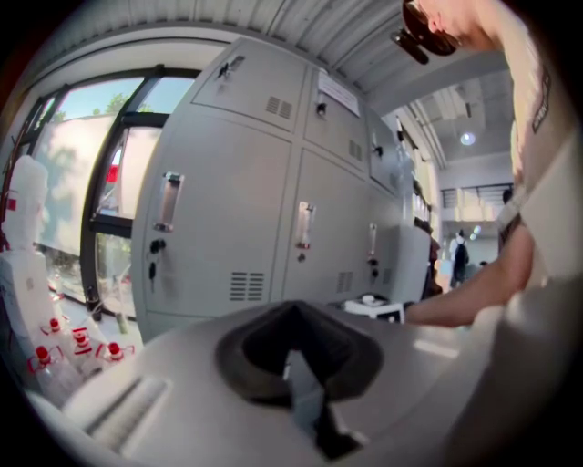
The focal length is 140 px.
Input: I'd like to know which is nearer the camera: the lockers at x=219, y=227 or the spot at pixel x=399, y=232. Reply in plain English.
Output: The nearer one is the lockers at x=219, y=227.
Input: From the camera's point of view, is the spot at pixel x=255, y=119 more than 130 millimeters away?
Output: yes
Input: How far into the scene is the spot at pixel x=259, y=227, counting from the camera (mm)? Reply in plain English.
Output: 277 millimeters.
